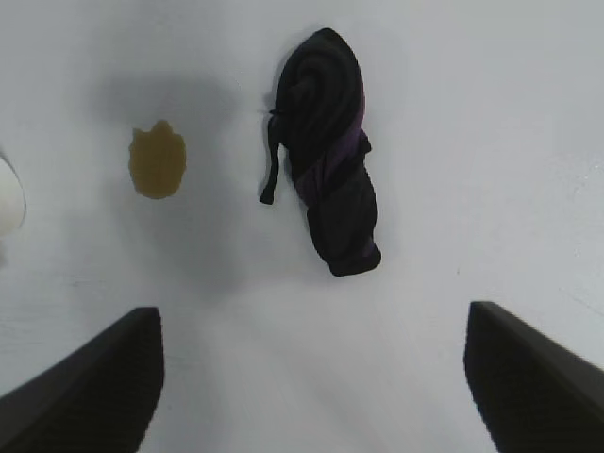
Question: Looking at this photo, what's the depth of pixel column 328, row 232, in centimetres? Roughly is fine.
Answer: 25 centimetres

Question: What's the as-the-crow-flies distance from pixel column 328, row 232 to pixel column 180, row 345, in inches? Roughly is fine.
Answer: 5 inches

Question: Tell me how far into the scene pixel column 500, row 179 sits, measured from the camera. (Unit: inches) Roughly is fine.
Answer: 10 inches

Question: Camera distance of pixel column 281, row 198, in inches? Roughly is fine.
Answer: 11 inches

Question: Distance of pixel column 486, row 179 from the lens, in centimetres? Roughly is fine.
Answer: 25 centimetres

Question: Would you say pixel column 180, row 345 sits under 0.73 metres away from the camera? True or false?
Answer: true

